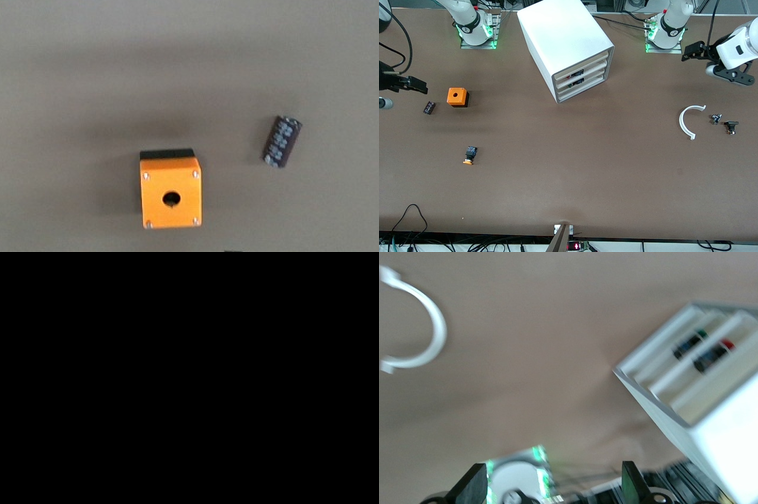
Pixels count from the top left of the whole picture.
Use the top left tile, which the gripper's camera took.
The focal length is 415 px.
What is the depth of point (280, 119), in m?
0.54
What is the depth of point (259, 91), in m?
0.53
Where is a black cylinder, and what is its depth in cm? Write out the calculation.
Location: (282, 142)
Edge pixels: (271, 164), (290, 118)
Size in pixels = √((290 − 271)² + (164 − 118)²) = 50 px
True size ≈ 6.4 cm
Distance from the camera = focal length × true size ÷ size in pixels = 415 × 6.4 ÷ 50 = 53.1 cm
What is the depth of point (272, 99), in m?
0.53
